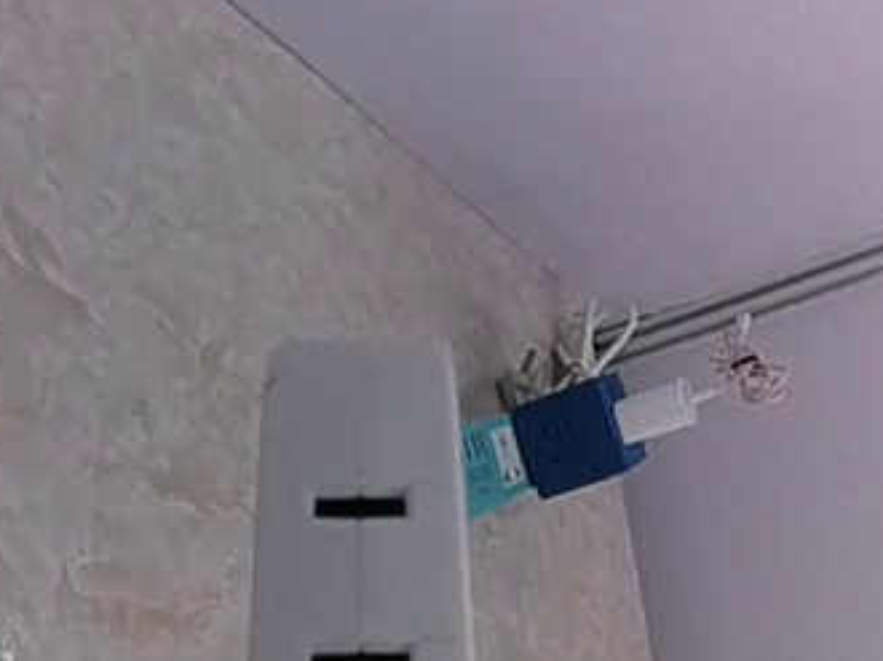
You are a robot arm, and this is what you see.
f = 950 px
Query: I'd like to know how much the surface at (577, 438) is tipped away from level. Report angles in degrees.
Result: 89°.
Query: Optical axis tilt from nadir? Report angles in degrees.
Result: 67°.
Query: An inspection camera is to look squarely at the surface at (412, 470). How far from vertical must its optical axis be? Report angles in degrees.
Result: 51°.
